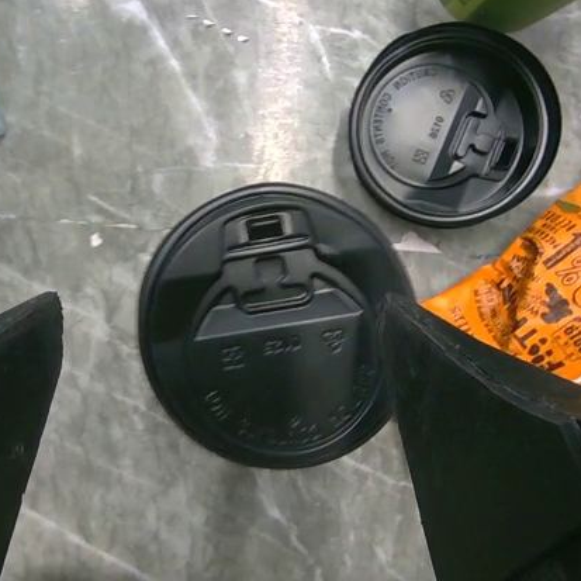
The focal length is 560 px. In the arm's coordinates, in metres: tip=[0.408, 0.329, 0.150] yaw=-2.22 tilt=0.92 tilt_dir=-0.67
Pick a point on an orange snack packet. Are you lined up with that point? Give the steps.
Orange snack packet: pixel (577, 300)
Where the gripper would land, going straight down: (221, 304)
Gap right in the image: about 0.155 m
Gap up in the image: about -0.004 m
Image right, in the arm's axes = (cos(yaw), sin(yaw)) = (cos(-2.22), sin(-2.22)) = (-0.605, -0.797)
Image up, in the arm's axes = (-sin(yaw), cos(yaw)) = (0.797, -0.605)
Move = gap right * image right + gap up * image up = 0.155 * (-0.605, -0.797) + (-0.004) * (0.797, -0.605) = (-0.097, -0.121) m
New position = tip + move = (0.408, 0.329) + (-0.097, -0.121) = (0.311, 0.208) m
Length of the move = sqrt((-0.097)^2 + (-0.121)^2) = 0.155 m
Lined up (within 0.02 m)? 0.155 >= 0.02, so no
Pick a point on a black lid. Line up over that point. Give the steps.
Black lid: pixel (456, 110)
Where the gripper would land, going straight down: (221, 304)
Gap right in the image: about 0.109 m
Gap up in the image: about 0.084 m
Image right, in the arm's axes = (cos(yaw), sin(yaw)) = (cos(-2.22), sin(-2.22)) = (-0.605, -0.797)
Image up, in the arm's axes = (-sin(yaw), cos(yaw)) = (0.797, -0.605)
Move = gap right * image right + gap up * image up = 0.109 * (-0.605, -0.797) + 0.084 * (0.797, -0.605) = (0.001, -0.138) m
New position = tip + move = (0.408, 0.329) + (0.001, -0.138) = (0.409, 0.191) m
Length of the move = sqrt(0.001^2 + (-0.138)^2) = 0.138 m
Lined up before moving (within 0.02 m)? 0.138 >= 0.02, so no
